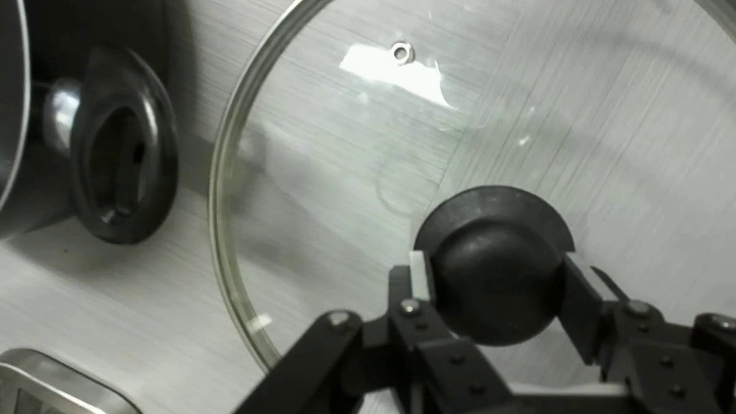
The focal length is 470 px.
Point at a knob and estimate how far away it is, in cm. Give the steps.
Pixel: (496, 260)
Edges: (474, 188), (528, 339)
Size in pixels = sqrt((528 - 474)^2 + (339 - 188)^2) = 160 px
Actual size: about 5.8 cm
Depth = focal length * actual size / size in pixels = 470 * 5.8 / 160 = 17.0 cm
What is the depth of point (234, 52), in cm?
27.6
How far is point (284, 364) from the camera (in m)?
0.10
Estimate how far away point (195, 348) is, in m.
0.35
